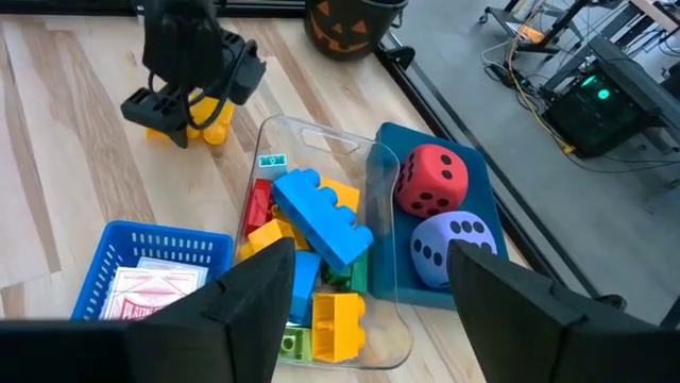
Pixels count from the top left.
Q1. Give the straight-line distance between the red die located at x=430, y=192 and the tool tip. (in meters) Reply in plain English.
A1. The separation between the fingertips and the red die located at x=430, y=192 measures 0.385 m.

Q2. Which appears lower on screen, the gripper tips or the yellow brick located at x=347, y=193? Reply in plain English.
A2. In the shot, the gripper tips appear lower than the yellow brick located at x=347, y=193.

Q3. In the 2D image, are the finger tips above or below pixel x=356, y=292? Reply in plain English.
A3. The finger tips appear above pixel x=356, y=292 in the 2D image.

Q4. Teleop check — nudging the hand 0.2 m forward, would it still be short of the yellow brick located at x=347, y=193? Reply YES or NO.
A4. YES

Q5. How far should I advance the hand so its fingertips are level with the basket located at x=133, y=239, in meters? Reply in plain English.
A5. In the gripper's forward direction, the gap from the tips to the basket located at x=133, y=239 measures 0.197 m.

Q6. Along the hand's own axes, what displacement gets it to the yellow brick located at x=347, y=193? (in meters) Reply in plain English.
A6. In the end effector's own frame, reaching the yellow brick located at x=347, y=193 takes a move of 0.001 m left, 0.105 m down and 0.336 m forward.

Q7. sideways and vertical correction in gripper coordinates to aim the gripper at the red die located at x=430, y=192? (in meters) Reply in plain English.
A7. The in-plane displacement from the gripper axis to the red die located at x=430, y=192 amounts to 0.114 m right and 0.109 m down.

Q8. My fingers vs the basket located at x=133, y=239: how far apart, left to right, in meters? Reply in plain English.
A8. To line the gripper up with the basket located at x=133, y=239, it needs to move 0.211 m left.

